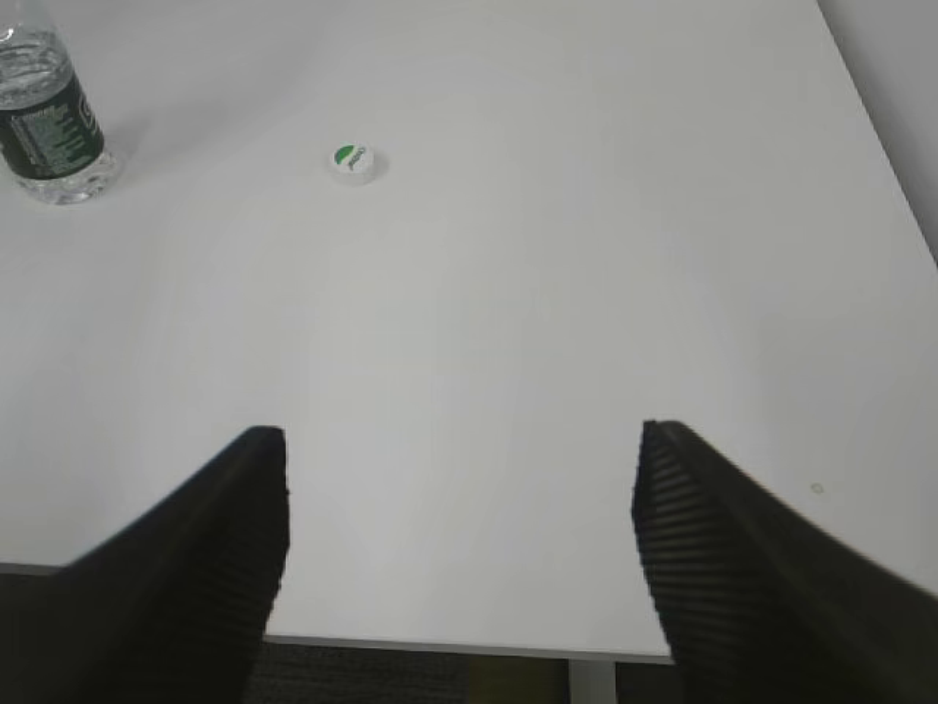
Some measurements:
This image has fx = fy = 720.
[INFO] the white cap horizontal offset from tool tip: 6 cm to the left
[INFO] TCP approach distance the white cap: 34 cm
